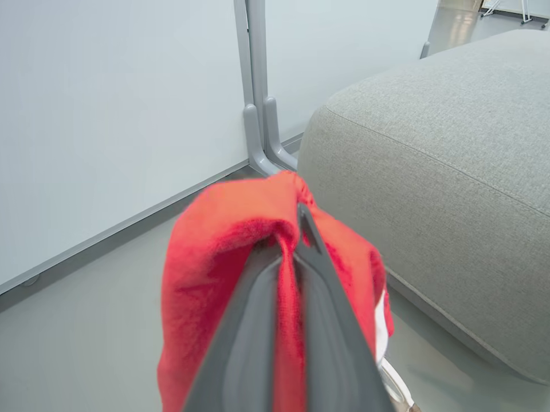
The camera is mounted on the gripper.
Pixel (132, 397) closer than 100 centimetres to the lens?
Yes.

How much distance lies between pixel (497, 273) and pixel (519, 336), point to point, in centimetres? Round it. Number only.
10

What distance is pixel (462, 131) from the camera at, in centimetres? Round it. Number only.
38

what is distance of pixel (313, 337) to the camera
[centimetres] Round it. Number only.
6

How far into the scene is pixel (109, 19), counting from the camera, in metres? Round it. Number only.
0.43

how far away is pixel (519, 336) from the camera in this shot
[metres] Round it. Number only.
0.35

